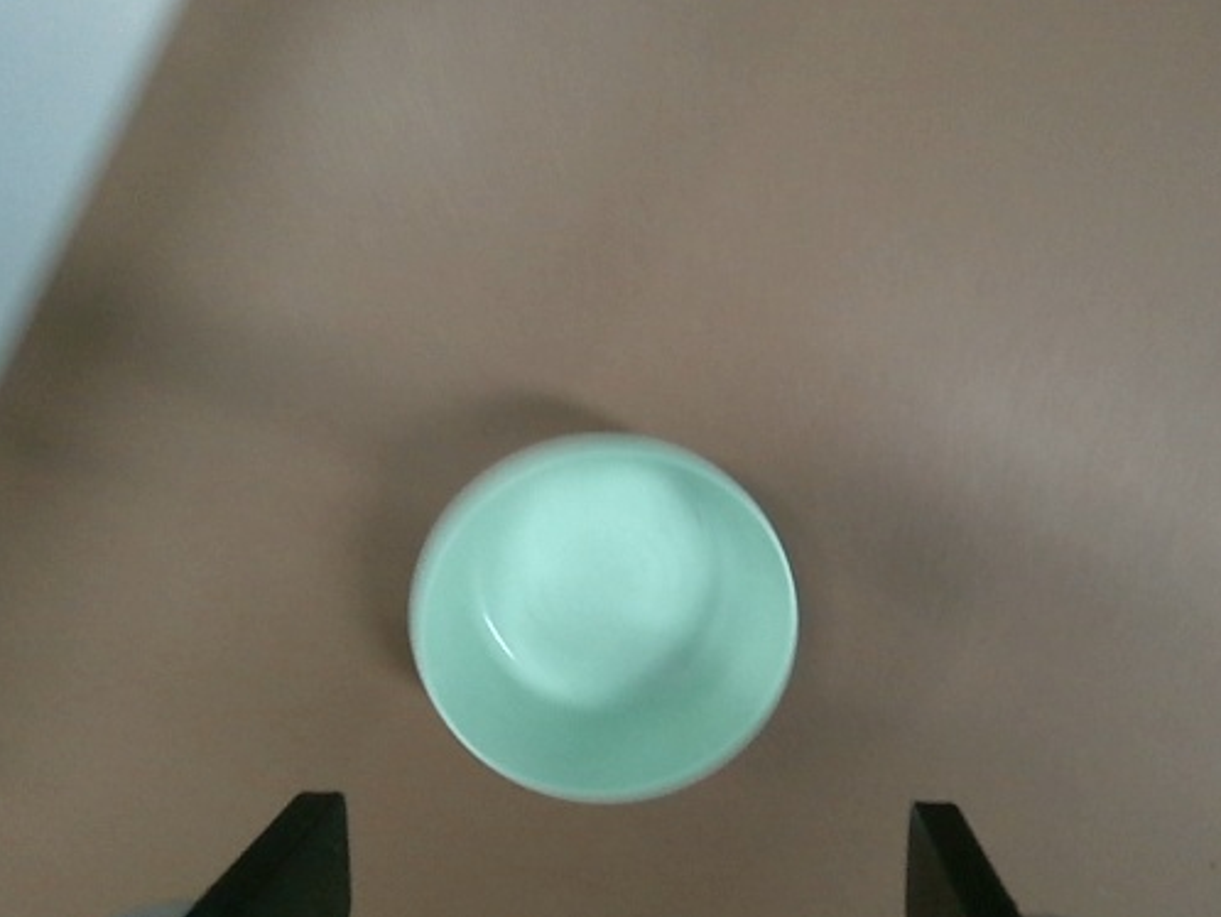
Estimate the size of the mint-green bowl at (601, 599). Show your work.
Real size ~ 12.7 cm
Opposite edges: (410, 617), (795, 617)
Apparent size = 795 - 410 = 385 px
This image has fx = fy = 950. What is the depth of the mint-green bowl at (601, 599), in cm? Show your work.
Depth = focal length * real size / apparent size = 950 * 12.7 / 385 = 31.3 cm
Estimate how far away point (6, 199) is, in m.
0.29
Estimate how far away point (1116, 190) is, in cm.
32.7
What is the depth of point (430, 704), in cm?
34.0
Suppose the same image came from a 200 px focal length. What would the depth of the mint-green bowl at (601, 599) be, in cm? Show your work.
Depth = focal length * real size / apparent size = 200 * 12.7 / 385 = 6.6 cm
